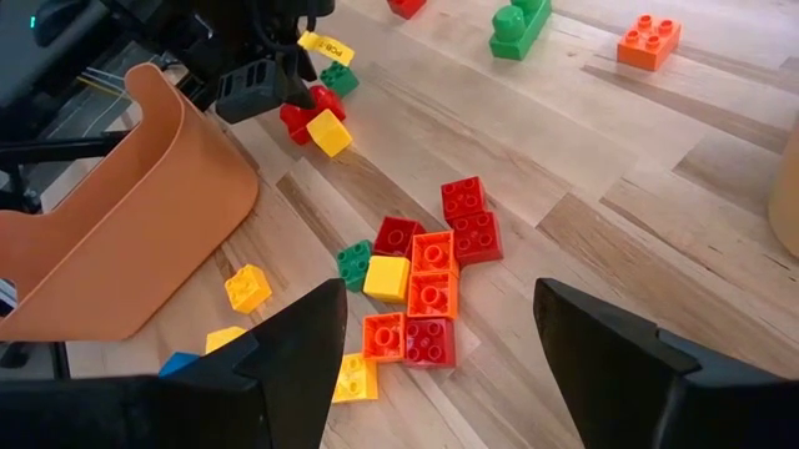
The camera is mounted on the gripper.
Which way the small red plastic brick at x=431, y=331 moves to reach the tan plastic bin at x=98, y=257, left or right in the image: left.
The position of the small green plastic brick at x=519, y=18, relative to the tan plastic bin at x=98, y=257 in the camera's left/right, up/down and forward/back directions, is 362 mm right, 209 mm up and 10 mm forward.
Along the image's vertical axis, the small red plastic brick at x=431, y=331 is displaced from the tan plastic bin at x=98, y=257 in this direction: down.
